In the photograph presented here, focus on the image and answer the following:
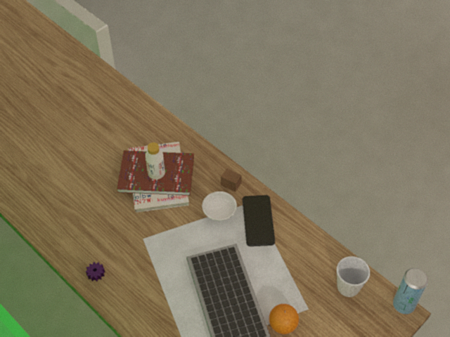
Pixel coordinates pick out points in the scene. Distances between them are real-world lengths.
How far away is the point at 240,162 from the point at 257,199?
50.46 inches

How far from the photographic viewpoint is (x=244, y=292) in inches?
64.91

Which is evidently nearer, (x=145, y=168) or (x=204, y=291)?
(x=204, y=291)

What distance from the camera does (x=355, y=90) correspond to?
132.42 inches

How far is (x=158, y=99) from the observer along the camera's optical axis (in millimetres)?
3326

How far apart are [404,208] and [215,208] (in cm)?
138.9

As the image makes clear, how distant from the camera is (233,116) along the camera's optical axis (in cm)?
326.1

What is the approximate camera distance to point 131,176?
183.8 cm

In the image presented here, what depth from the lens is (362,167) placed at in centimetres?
308.4

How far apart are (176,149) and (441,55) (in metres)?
2.080

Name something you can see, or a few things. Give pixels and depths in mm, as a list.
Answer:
- bowl (219, 206): 1813 mm
- block (230, 180): 1821 mm

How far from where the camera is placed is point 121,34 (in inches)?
141.65

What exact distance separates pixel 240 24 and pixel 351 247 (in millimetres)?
1418

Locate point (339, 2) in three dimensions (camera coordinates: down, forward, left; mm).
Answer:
(-895, 3757, -615)

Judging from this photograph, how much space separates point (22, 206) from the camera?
1816 millimetres

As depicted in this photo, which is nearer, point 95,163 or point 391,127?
point 95,163

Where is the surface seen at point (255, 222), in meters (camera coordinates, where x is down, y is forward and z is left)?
(0.137, 1.778, -0.078)

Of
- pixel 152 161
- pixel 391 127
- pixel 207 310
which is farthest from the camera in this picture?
pixel 391 127
